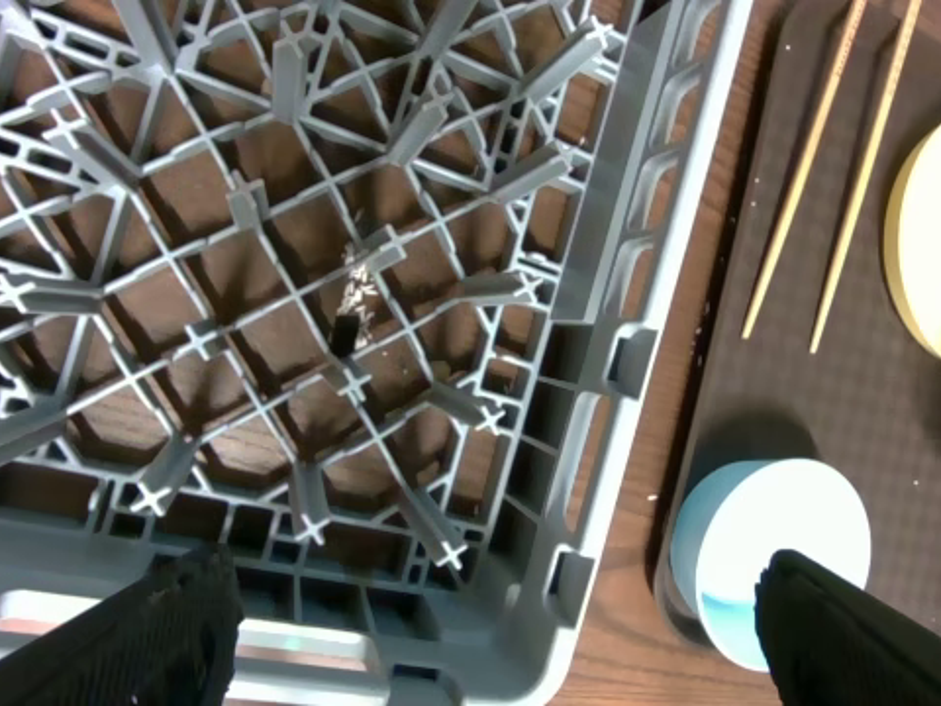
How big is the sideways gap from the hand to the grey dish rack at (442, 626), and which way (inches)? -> left by 1.0
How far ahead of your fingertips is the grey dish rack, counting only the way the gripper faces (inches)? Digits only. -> 5.3
